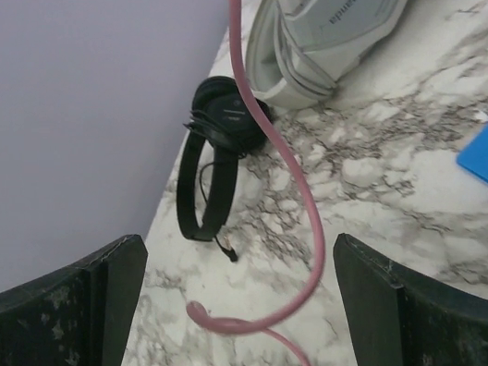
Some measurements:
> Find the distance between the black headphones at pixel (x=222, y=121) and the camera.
0.371 meters.
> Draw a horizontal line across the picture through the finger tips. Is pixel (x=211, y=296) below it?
Yes.
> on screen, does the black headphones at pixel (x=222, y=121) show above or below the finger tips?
Above.
